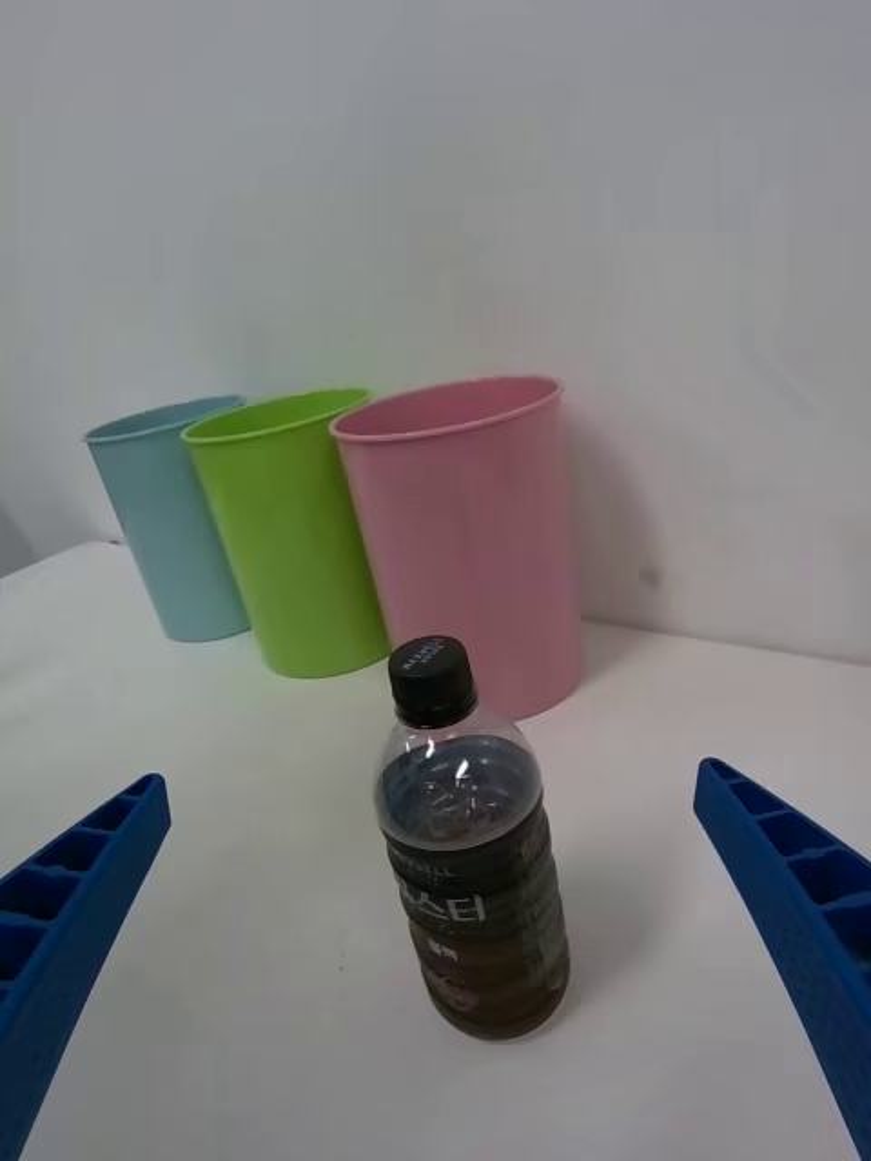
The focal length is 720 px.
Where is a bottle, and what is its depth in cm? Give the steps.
Location: (469, 853)
Endpoints: (387, 851), (549, 824)
Span in the image = √((549 - 387)² + (851 - 824)²) = 164 px
Real span ≈ 6.5 cm
Distance from the camera = focal length · real span / span in the image = 720 · 6.5 / 164 = 28.5 cm
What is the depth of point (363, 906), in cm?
39.1
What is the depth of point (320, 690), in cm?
60.0
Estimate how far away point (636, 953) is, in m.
0.336
